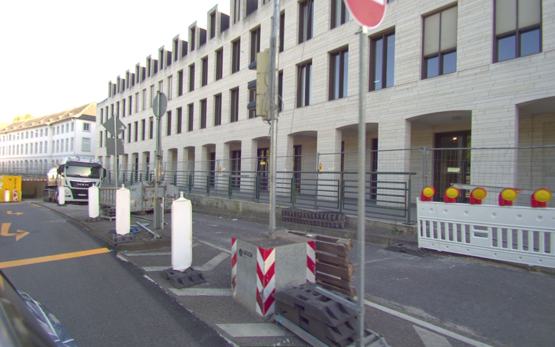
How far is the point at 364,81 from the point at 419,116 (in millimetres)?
10894

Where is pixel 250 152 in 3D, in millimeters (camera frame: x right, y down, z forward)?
(-1587, -1346, 20235)

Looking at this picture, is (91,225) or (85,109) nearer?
(91,225)

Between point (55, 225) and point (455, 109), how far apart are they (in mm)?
14956

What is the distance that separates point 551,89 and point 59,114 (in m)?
92.8

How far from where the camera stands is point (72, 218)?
1143 centimetres

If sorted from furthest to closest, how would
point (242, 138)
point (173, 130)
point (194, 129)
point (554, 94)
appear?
point (173, 130) > point (194, 129) > point (242, 138) > point (554, 94)

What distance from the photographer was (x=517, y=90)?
917cm

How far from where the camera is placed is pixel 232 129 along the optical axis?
21.9m

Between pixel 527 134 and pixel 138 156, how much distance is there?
43284 millimetres

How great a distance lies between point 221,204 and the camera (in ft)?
43.1

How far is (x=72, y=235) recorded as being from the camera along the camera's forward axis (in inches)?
325

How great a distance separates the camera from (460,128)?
13.0 meters

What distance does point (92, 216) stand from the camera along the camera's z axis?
39.7 feet

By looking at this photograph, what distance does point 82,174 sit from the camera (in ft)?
75.6

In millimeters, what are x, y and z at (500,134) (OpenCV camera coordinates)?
(7532, -1213, 9547)

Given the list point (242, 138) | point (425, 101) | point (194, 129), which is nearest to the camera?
point (425, 101)

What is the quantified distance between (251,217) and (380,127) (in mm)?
6940

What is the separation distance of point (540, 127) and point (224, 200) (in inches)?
505

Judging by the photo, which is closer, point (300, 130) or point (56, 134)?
point (300, 130)

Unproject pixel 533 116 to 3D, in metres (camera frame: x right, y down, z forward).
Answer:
(10.01, -2.08, 11.10)

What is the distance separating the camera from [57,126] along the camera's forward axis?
6371 centimetres

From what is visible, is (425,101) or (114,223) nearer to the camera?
(114,223)
